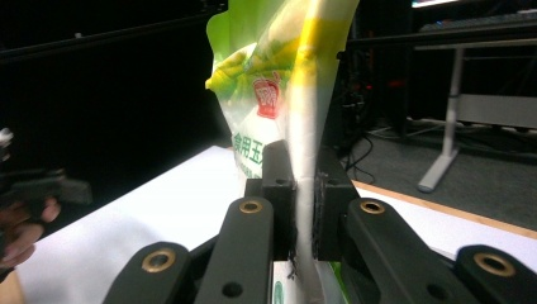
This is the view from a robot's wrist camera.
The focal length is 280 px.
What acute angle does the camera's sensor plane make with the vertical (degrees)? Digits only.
26
